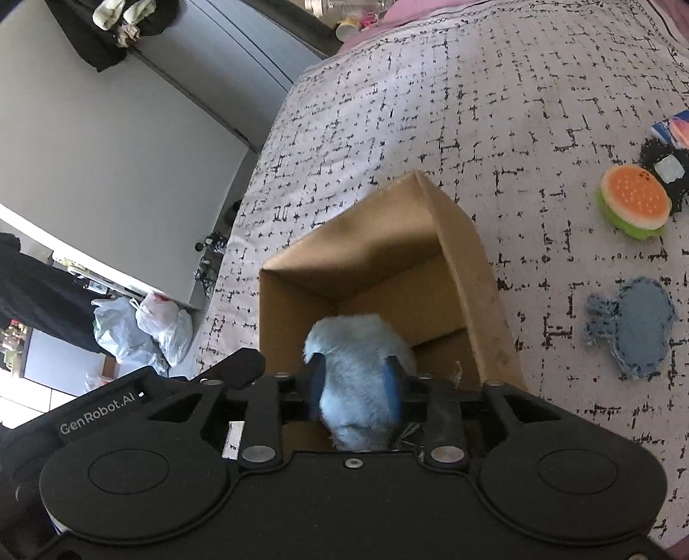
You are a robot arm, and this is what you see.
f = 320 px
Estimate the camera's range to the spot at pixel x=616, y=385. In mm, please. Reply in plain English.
The estimated depth of the spot at pixel x=616, y=385 from the camera is 145 mm.

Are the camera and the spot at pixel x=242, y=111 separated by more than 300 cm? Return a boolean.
false

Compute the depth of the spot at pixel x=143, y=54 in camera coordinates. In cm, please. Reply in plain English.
The spot at pixel x=143, y=54 appears at a camera distance of 95.8 cm.

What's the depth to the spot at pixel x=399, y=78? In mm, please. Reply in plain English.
The distance from the camera to the spot at pixel x=399, y=78 is 401 mm.

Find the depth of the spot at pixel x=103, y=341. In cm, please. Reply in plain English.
The range from the camera to the spot at pixel x=103, y=341 is 112.7 cm.

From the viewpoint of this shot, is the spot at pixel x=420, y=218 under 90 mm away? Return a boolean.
false

